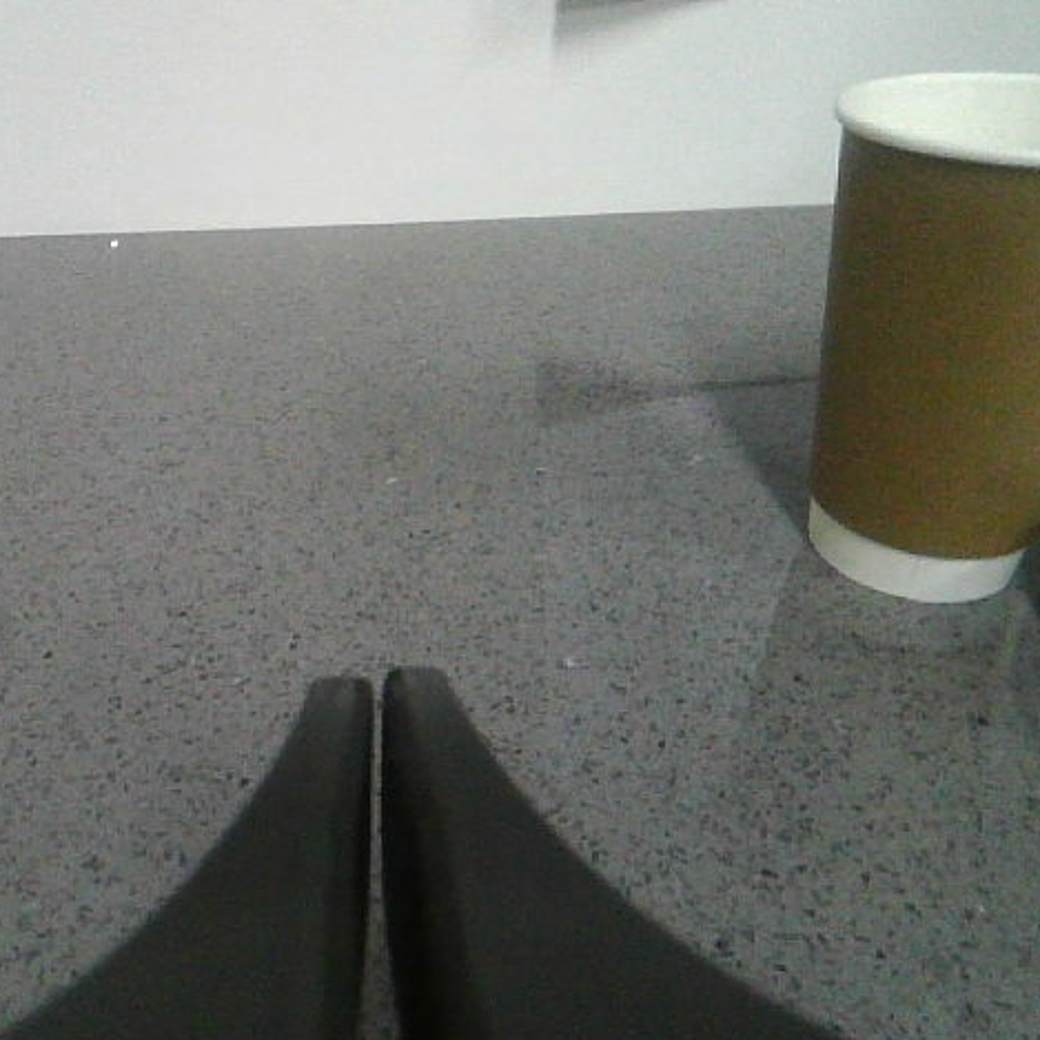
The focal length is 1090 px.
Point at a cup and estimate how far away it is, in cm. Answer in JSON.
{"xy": [950, 318], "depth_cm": 26.3}
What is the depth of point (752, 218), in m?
0.591
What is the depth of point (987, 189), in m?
0.242
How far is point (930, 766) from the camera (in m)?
0.248
